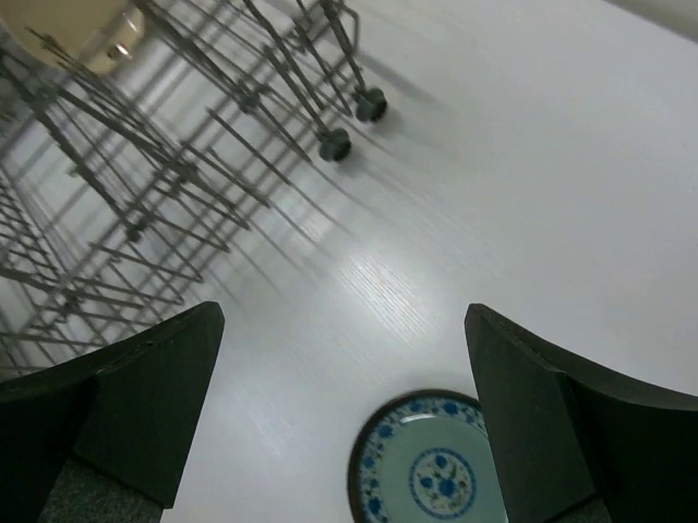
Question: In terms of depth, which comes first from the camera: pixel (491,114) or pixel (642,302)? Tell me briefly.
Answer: Pixel (642,302), by the look of it.

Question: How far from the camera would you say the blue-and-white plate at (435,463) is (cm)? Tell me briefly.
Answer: Maybe 35.2 cm.

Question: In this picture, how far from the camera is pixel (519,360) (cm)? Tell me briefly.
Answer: Approximately 10.0 cm.

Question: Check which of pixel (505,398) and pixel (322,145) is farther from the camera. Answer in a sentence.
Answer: My answer is pixel (322,145).

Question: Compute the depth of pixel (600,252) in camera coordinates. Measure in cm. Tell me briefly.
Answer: Roughly 35.7 cm.

